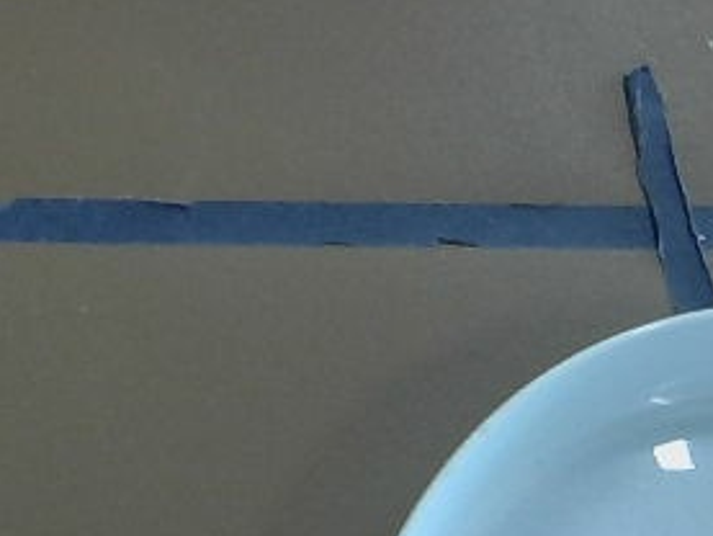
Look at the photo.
How much larger is the depth of the spot at pixel 307,112 than that of the spot at pixel 24,519? Roughly is fine. around 5 cm
how far is it the spot at pixel 279,475 to the spot at pixel 307,112
Roughly is fine. around 8 cm
I'd like to know the distance between the spot at pixel 418,292 and the spot at pixel 415,158. Roughly is fine. around 3 cm
Estimate the camera's range to the spot at pixel 469,403. Roughly is fine. around 23 cm
Work out which of the spot at pixel 279,475 and the spot at pixel 415,158 is closer to the camera. the spot at pixel 279,475
